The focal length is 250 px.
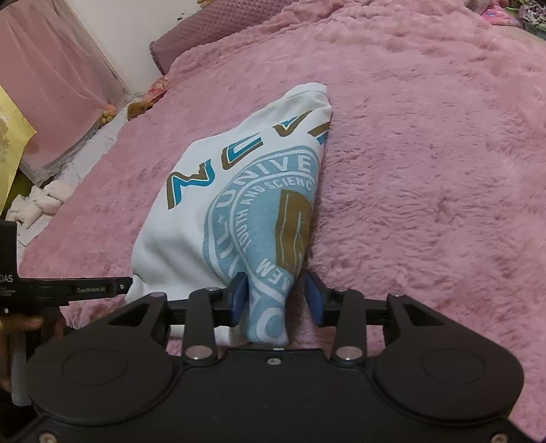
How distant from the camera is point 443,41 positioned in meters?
0.33

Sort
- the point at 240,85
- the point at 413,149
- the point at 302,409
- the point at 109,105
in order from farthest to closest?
1. the point at 109,105
2. the point at 240,85
3. the point at 413,149
4. the point at 302,409

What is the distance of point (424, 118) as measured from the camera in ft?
0.73

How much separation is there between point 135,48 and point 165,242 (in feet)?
7.81

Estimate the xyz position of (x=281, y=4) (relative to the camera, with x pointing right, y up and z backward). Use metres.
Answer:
(0.042, 1.594, -1.367)

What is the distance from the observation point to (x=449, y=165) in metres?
0.17

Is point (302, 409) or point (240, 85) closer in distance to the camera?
point (302, 409)

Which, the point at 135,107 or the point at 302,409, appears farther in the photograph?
the point at 135,107

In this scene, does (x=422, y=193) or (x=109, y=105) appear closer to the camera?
(x=422, y=193)

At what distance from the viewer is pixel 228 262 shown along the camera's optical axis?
0.15 metres

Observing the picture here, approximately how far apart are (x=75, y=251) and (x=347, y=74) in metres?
0.68

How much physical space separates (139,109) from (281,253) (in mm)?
1804

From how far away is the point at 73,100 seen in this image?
1.17 m

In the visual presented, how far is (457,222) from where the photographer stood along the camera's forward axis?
0.466ft

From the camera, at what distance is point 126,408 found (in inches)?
1.34

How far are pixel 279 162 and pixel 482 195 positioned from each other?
15.8 centimetres

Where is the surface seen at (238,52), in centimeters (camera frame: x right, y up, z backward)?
(-22.3, 100.4, -127.1)

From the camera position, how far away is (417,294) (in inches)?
5.18

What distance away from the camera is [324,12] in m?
1.07

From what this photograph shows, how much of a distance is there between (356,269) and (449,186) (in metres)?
0.10

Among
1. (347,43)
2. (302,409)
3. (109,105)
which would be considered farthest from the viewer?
(109,105)

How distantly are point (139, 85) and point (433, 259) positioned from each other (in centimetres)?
227.8

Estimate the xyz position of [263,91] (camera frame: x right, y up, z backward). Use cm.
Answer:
(-2.4, 27.7, -49.6)
